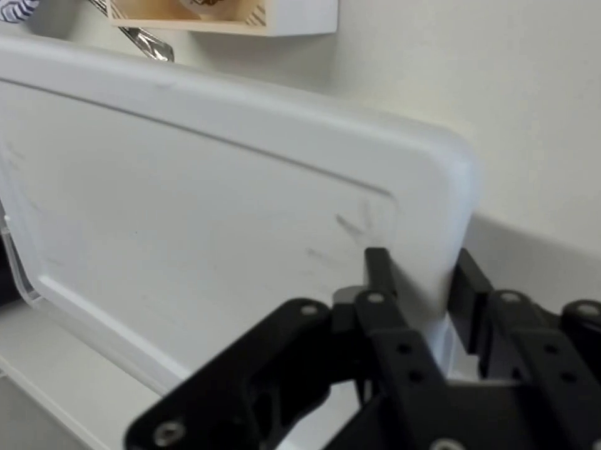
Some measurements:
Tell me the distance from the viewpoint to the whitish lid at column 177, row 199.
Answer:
Roughly 22.2 cm.
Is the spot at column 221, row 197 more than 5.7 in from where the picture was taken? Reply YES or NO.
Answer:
YES.
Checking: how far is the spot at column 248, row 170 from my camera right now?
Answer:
Somewhere near 18.8 cm.
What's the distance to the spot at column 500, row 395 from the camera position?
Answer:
Approximately 9.0 cm.
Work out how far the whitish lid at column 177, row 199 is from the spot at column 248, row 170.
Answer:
I'd say 5.1 cm.
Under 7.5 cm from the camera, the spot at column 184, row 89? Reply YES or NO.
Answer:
NO.
